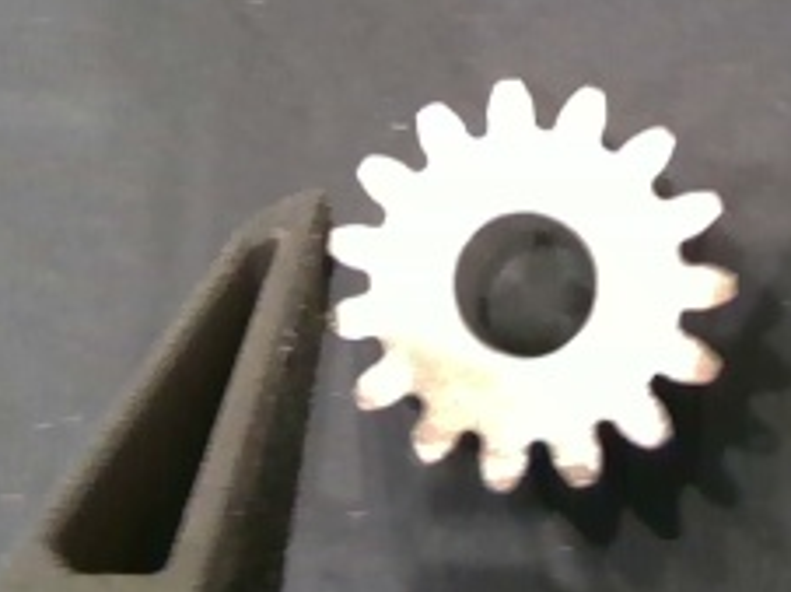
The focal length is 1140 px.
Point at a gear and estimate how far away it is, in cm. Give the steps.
Location: (526, 190)
Edges: (367, 291), (731, 275)
Size in pixels = √((731 − 367)² + (291 − 275)²) = 364 px
Physical size ≈ 3.6 cm
Distance = focal length × physical size ÷ size in pixels = 1140 × 3.6 ÷ 364 = 11.3 cm
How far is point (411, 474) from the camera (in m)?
0.138
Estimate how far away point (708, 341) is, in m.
0.137
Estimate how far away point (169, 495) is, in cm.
9.1
